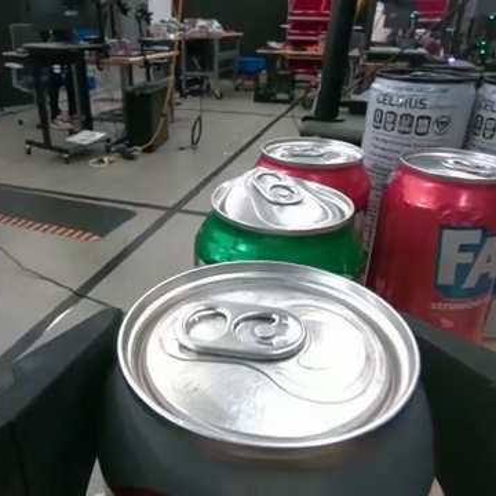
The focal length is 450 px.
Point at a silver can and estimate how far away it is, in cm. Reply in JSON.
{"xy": [267, 400], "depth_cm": 6.8}
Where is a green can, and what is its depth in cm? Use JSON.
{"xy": [280, 219], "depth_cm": 15.1}
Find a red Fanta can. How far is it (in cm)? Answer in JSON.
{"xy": [451, 207], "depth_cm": 19.7}
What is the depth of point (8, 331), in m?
1.856
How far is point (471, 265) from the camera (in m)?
0.203
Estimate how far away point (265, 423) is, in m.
0.064
